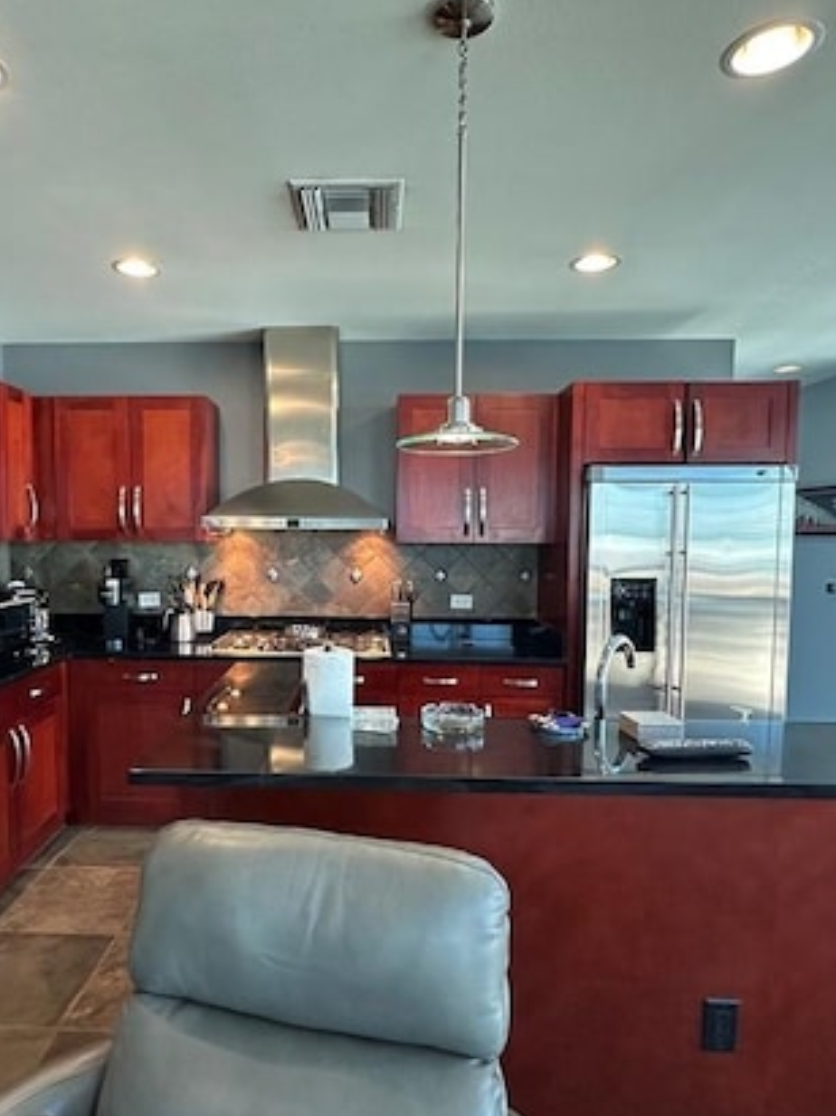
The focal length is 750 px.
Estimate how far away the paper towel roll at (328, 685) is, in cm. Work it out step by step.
Edge pixels: (328, 646), (328, 720)
Real size ≈ 21.7 cm
Size in pixels = 720 - 646 = 74 px
Distance from the camera = focal length · real size / size in pixels = 750 · 21.7 / 74 = 219.9 cm
